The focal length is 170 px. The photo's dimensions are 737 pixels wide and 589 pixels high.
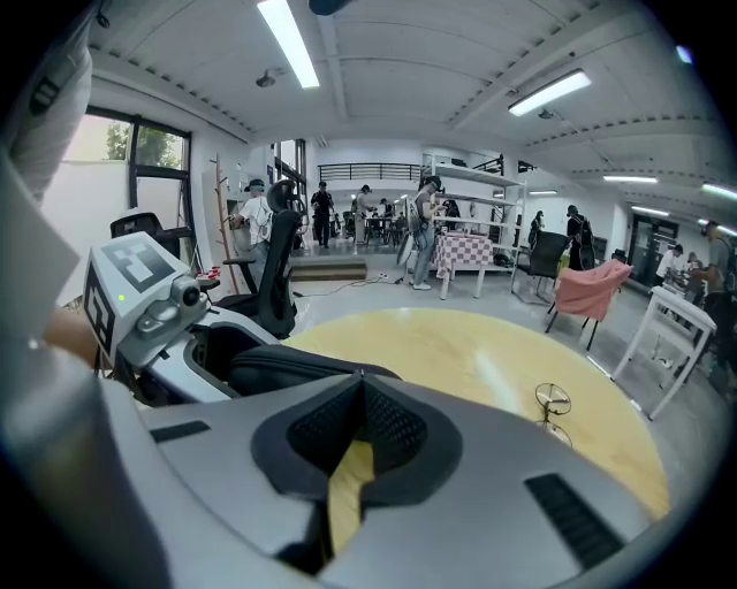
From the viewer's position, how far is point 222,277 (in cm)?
196.7

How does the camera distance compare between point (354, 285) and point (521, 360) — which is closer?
point (521, 360)

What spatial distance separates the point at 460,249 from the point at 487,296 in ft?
2.964

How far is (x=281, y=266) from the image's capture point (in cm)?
96.3

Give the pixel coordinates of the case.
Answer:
[289, 369]

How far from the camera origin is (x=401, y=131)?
2.568 meters

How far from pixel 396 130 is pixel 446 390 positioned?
12.886 feet

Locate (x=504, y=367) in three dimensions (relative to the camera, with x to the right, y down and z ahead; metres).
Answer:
(0.201, 0.112, 0.201)

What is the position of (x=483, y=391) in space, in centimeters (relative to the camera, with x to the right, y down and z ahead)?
(14.4, 12.5, 17.4)

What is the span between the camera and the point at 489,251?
1.828 m

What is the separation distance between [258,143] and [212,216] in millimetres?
1905

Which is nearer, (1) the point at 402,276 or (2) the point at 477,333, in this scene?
(2) the point at 477,333

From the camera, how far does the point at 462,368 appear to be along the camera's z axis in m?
0.213

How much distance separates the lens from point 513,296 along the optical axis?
6.944 ft

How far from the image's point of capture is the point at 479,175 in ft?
7.742

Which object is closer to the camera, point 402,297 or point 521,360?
point 521,360

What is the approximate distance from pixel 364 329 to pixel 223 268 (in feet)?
8.503

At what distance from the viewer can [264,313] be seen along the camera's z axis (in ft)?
2.601
